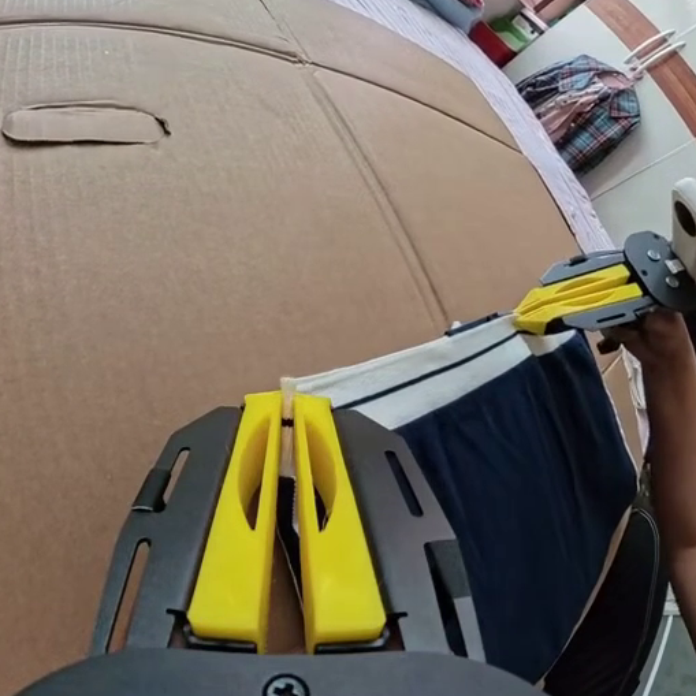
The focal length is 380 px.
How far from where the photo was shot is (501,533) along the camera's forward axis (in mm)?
333

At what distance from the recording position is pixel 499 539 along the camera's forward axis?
329 mm

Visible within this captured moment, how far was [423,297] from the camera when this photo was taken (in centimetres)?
39.7

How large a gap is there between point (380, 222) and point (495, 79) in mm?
1641

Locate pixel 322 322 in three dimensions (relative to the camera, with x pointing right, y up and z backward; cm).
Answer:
(-2.0, 2.0, -30.0)

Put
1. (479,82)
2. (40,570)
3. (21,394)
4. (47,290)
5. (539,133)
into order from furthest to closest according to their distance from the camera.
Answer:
(539,133)
(479,82)
(47,290)
(21,394)
(40,570)

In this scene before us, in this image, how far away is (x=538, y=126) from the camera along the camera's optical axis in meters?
1.570

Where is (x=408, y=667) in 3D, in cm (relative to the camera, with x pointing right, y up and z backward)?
(1.2, -5.0, -4.9)

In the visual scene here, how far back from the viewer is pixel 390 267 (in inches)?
15.01

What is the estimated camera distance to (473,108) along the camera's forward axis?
895mm

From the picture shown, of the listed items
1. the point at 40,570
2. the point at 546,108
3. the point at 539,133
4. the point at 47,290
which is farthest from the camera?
the point at 546,108

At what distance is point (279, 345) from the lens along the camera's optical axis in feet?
0.876

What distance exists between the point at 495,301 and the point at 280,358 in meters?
0.347

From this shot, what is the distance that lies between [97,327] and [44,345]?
0.033 m

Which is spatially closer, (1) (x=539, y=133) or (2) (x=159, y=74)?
(2) (x=159, y=74)

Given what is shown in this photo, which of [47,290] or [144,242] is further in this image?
[144,242]

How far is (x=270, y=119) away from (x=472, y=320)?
0.312 m

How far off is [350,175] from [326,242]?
0.121 metres

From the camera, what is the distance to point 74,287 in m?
0.190

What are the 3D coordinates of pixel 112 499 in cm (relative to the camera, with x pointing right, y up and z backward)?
(-12.1, -7.8, -16.4)

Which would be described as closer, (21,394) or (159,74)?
(21,394)

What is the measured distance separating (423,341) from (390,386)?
0.305ft

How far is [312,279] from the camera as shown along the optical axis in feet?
1.020
